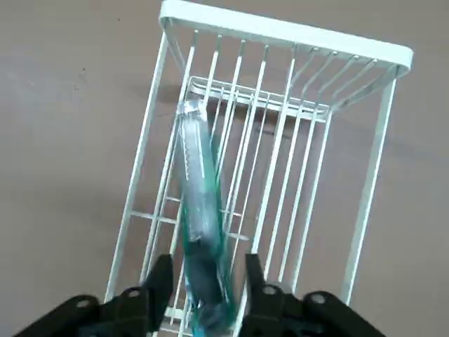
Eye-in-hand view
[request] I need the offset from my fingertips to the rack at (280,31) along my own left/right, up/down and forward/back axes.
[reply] right by 4.5 cm, up by 14.2 cm, forward by 4.0 cm
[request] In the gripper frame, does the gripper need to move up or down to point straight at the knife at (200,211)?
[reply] up
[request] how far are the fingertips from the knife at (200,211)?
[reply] 3.9 cm
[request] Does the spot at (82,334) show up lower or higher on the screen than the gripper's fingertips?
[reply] lower
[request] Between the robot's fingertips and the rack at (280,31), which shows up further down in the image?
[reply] the robot's fingertips
